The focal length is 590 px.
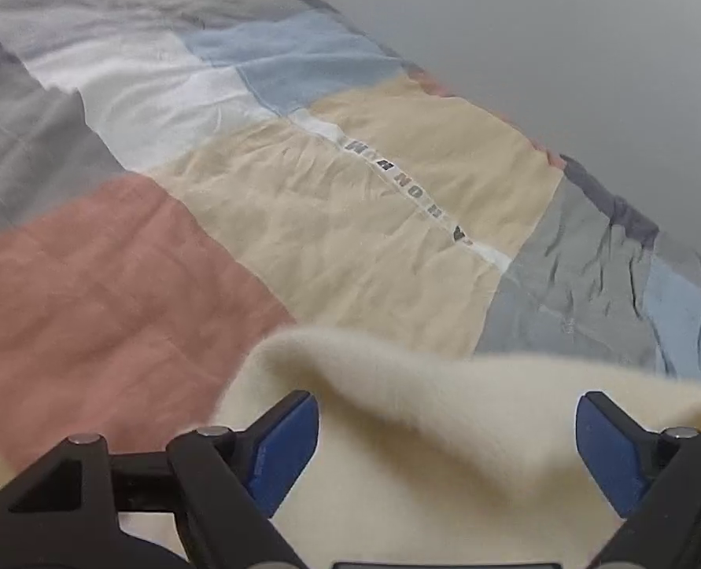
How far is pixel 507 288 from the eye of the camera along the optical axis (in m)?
0.47

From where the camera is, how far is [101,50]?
46.1cm

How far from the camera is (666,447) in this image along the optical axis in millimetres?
93

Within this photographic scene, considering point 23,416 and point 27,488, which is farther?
point 23,416

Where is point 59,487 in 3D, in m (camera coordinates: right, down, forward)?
(-0.050, 0.034, 0.087)

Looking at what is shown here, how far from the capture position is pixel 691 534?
0.211 ft

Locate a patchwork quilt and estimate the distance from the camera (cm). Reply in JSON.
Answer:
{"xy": [134, 150], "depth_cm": 39.4}

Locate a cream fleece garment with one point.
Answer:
(450, 401)

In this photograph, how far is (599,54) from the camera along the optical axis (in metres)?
1.54

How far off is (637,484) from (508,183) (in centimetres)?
55.2

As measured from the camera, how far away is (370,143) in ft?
1.82

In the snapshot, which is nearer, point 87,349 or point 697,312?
point 87,349

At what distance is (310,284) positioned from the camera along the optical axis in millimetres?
367

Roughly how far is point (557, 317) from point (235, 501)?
1.396 feet

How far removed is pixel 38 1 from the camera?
495mm

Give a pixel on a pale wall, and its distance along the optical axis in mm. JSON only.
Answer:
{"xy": [686, 48], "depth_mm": 1405}

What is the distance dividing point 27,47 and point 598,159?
5.395 feet

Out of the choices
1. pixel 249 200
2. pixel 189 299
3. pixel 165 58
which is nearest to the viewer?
pixel 189 299

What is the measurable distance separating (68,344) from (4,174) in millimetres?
127

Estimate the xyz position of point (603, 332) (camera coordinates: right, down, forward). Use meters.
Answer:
(0.215, 0.043, 0.473)
